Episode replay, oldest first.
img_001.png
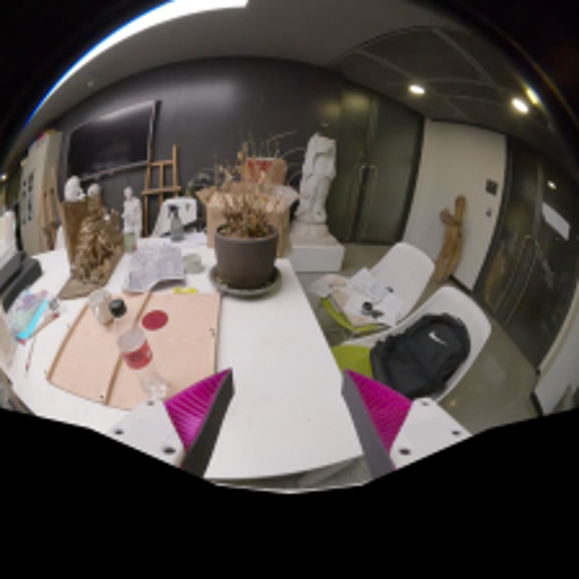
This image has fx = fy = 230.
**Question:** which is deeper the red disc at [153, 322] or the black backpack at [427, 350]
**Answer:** The black backpack.

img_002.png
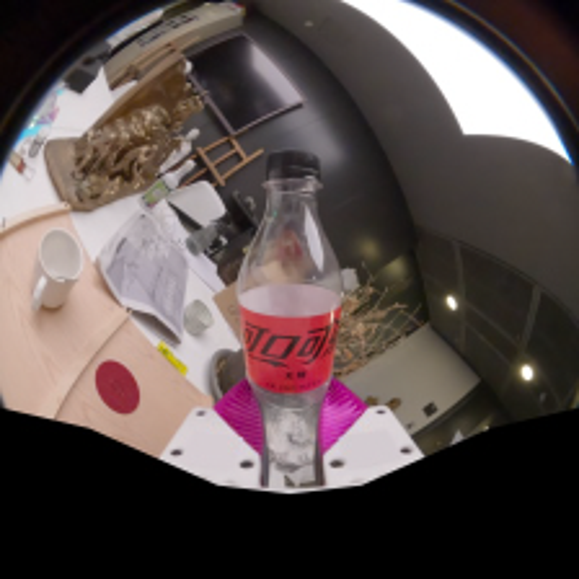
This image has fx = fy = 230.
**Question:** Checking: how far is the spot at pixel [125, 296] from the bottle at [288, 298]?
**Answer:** About 43.1 cm.

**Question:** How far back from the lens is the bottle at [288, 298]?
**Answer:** About 8.9 cm.

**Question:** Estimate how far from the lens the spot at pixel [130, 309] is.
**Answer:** About 36.7 cm.

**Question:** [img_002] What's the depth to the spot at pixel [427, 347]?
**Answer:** About 338.9 cm.

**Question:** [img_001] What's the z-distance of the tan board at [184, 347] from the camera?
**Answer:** About 53.2 cm.

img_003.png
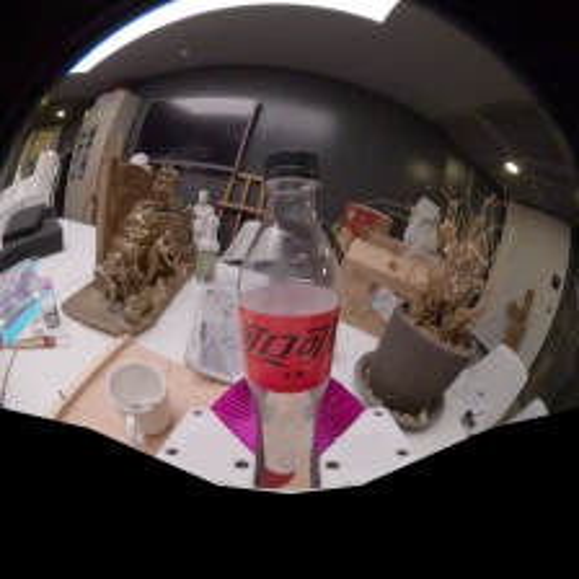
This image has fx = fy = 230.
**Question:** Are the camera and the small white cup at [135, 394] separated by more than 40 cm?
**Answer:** Nope.

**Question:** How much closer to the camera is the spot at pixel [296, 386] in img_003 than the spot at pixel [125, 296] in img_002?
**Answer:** 26.0 cm.

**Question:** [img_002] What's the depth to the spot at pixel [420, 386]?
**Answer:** About 296.2 cm.

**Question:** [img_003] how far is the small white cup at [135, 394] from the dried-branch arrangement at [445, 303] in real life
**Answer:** About 56.9 cm.

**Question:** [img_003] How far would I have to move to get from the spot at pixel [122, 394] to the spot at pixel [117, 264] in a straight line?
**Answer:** About 29.0 cm.

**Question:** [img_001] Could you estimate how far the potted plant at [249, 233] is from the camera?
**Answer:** About 71.5 cm.

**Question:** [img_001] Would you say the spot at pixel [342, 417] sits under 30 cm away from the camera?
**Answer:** Nope.

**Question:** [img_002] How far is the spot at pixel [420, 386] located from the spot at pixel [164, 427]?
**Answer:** About 378.7 cm.

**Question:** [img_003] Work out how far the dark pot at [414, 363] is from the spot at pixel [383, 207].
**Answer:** About 224.2 cm.

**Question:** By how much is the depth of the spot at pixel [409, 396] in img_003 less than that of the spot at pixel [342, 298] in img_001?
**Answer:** 91.7 cm.

